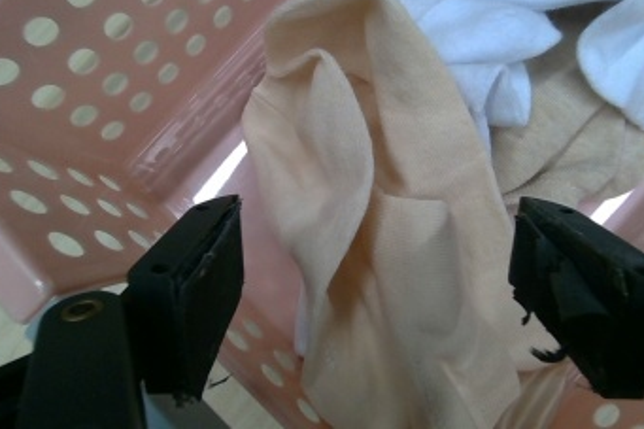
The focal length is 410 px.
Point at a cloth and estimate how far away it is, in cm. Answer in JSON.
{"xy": [316, 133], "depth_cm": 12.8}
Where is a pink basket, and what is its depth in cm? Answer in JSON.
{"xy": [104, 67], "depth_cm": 13.1}
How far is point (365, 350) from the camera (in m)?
0.125
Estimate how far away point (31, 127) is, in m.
0.123
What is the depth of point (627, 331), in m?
0.066
